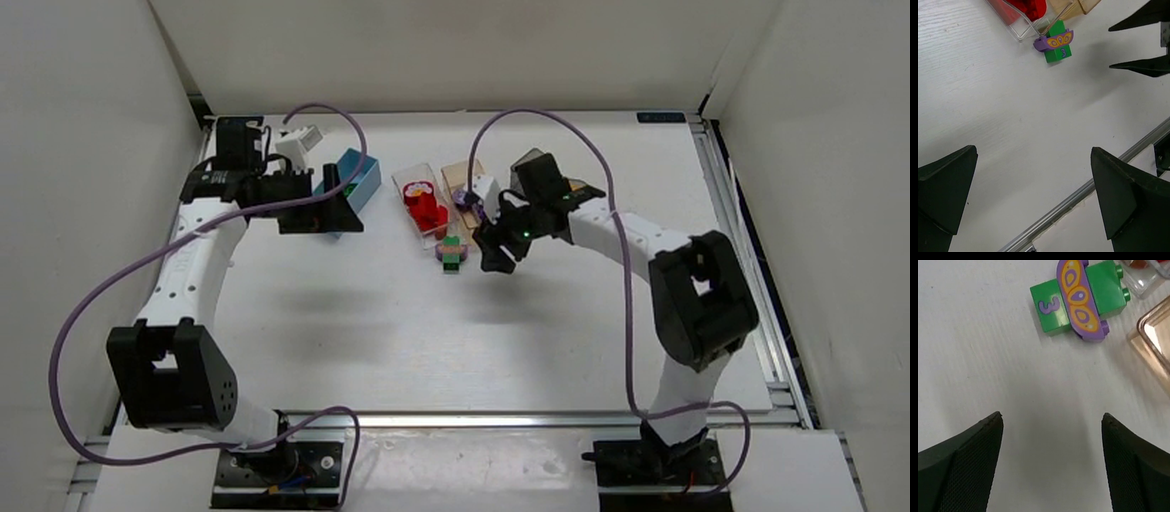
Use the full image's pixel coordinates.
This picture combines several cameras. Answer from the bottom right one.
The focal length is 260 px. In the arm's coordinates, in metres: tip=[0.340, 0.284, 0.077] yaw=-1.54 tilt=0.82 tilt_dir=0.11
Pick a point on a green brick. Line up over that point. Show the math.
Green brick: at (1111, 287)
Where the gripper would land: (1060, 405)
Gap right in the image ≈ 0.036 m
Gap up in the image ≈ 0.082 m
Image right, in the arm's axes = (cos(yaw), sin(yaw)) = (cos(-1.54), sin(-1.54)) = (0.031, -1.000)
Image up, in the arm's axes = (-sin(yaw), cos(yaw)) = (1.000, 0.031)
Move = gap right × image right + gap up × image up = 0.036 × (0.031, -1.000) + 0.082 × (1.000, 0.031) = (0.083, -0.033) m
Target = tip + move = (0.340, 0.284) + (0.083, -0.033) = (0.423, 0.251) m
Length of the move = √(0.083² + (-0.033)²) = 0.089 m
Lined up already (within 0.02 m)? 0.089 ≥ 0.02, so no
